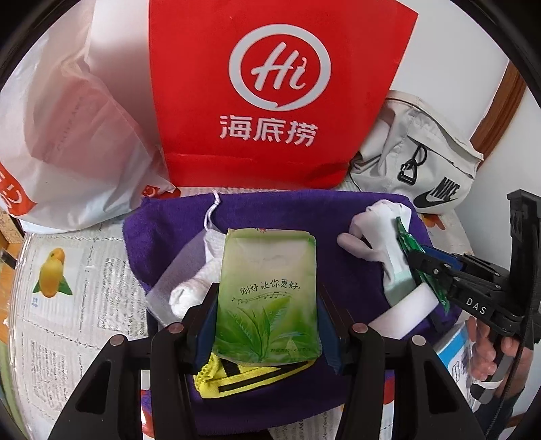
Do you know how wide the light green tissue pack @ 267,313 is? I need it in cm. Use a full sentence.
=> A gripper closing on the light green tissue pack @ 267,313 needs an opening of about 5.1 cm.
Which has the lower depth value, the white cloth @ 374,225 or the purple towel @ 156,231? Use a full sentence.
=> Checking the white cloth @ 374,225 against the purple towel @ 156,231, the one with less depth is the purple towel.
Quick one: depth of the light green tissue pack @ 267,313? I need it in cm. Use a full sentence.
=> The depth of the light green tissue pack @ 267,313 is 9.9 cm.
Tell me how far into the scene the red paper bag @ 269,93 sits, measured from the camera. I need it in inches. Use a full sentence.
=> The red paper bag @ 269,93 is at a depth of 5.9 in.
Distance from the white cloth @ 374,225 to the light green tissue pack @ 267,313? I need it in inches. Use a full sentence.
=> The real-world distance between the light green tissue pack @ 267,313 and the white cloth @ 374,225 is approximately 6.4 in.
